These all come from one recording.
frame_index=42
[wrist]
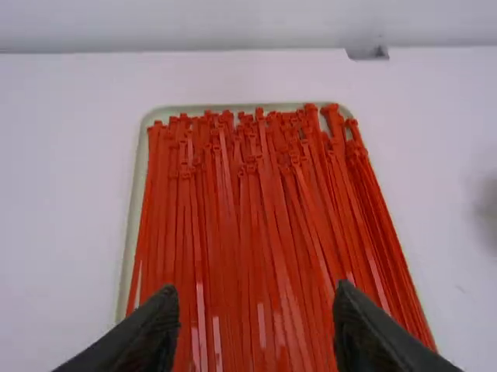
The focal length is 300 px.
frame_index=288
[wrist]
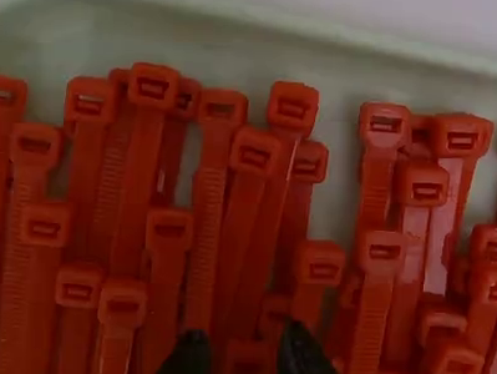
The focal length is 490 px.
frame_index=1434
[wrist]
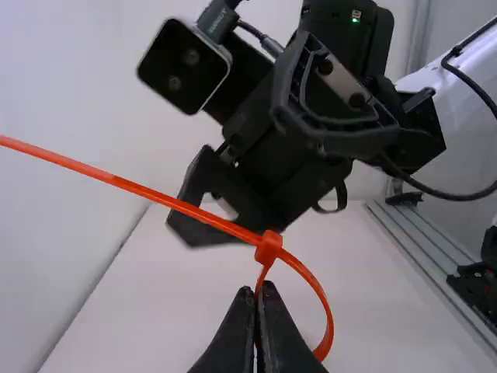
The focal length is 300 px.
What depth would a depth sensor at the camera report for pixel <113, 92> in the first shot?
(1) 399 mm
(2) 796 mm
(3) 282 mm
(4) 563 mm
(1) 399 mm

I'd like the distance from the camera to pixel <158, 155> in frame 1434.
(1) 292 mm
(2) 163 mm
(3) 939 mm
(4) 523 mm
(3) 939 mm

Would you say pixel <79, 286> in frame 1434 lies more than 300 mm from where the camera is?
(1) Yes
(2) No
(1) Yes

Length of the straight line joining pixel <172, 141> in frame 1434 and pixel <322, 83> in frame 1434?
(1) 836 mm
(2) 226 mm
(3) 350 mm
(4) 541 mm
(1) 836 mm

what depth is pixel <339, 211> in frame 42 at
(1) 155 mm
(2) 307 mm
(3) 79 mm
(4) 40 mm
(2) 307 mm

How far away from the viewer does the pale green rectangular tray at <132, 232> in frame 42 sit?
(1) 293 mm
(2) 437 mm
(1) 293 mm

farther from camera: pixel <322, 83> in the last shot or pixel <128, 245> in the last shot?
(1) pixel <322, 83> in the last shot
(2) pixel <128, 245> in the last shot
(2) pixel <128, 245> in the last shot

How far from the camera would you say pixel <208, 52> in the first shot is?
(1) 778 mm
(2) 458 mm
(2) 458 mm

